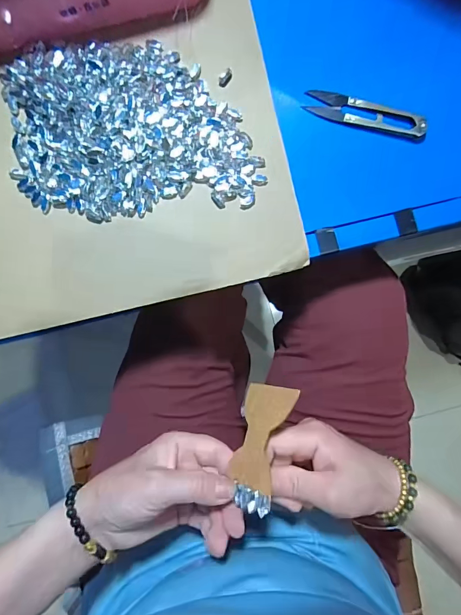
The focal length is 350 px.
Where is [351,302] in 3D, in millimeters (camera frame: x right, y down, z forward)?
(131, -5, 383)

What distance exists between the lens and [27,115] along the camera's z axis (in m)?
0.282

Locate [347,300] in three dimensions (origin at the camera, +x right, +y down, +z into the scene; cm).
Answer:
(12.6, -0.7, 38.1)

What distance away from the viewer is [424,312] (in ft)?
2.863

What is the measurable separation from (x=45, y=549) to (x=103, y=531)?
0.036 meters

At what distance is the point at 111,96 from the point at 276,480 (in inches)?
12.33

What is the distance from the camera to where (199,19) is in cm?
29.3

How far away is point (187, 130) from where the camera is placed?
282 millimetres

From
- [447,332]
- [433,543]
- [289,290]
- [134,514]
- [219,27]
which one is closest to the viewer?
[134,514]

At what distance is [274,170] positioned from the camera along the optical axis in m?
0.293

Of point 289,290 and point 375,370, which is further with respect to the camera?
point 289,290

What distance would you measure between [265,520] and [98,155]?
33.5 cm

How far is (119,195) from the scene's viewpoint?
0.934ft

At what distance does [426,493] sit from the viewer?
0.858 feet

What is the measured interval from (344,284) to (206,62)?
245mm

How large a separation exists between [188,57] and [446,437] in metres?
1.735

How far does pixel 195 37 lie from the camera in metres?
0.292

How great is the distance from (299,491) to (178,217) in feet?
0.759

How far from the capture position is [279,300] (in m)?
0.445

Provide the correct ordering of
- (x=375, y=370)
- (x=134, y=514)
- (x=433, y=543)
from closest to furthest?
(x=134, y=514) → (x=433, y=543) → (x=375, y=370)

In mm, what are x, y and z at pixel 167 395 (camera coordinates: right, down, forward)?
(-69, 96, 389)

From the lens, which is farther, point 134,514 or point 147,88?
point 147,88

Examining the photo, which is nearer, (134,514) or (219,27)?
(134,514)
